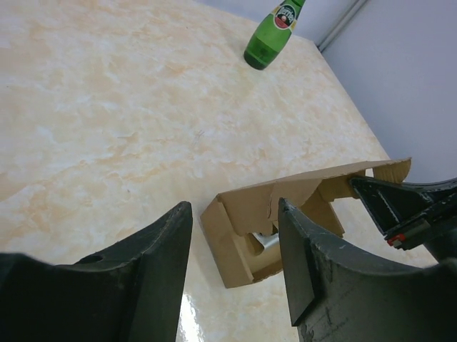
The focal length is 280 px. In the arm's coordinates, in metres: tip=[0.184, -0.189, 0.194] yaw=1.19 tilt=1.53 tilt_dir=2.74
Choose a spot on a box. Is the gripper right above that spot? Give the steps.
Box: pixel (240, 219)
Where the gripper would land: (146, 288)
Offset right in the image ≈ 0.070 m
Offset up in the image ≈ 0.064 m
Image right, in the arm's axes = (cos(yaw), sin(yaw)) = (cos(1.19), sin(1.19)) = (0.372, 0.928)
Image up, in the arm's axes = (-sin(yaw), cos(yaw)) = (-0.928, 0.372)
Move = offset right × image right + offset up × image up = 0.070 × (0.372, 0.928) + 0.064 × (-0.928, 0.372) = (-0.033, 0.089) m
New position = tip + move = (0.184, -0.189) + (-0.033, 0.089) = (0.151, -0.100) m
Distance to move = √((-0.033)² + 0.089²) = 0.095 m
Lined up (within 0.02 m)? 0.095 ≥ 0.02, so no
